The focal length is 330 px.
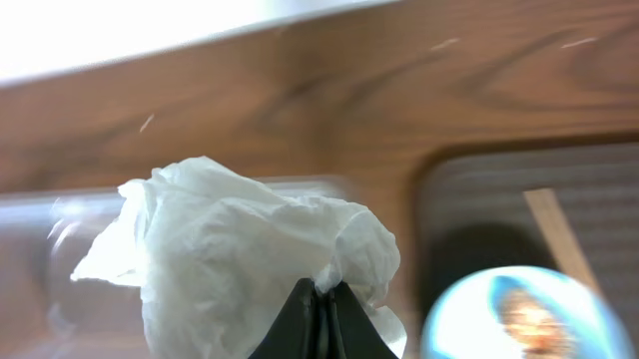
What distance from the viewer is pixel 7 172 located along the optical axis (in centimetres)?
34.7

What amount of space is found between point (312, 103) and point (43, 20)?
0.247m

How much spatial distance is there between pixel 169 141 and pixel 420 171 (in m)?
0.248

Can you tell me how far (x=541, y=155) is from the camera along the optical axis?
276mm

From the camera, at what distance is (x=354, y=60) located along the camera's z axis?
0.313 m

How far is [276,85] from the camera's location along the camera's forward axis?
32.0 centimetres

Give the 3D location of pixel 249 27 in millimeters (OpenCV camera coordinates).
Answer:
(-74, -156, 329)

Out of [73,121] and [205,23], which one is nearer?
[205,23]

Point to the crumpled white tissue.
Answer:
(251, 250)

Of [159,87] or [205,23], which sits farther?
[159,87]

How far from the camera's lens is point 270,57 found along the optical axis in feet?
1.066

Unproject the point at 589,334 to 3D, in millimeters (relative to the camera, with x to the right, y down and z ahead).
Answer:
(193, 111, 231)

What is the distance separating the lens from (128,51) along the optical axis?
0.340 m

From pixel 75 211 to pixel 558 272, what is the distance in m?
0.453

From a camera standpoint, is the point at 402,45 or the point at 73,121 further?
the point at 73,121

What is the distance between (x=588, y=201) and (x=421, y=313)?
0.166 metres

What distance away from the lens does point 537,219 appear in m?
0.269

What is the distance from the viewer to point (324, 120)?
1.013ft
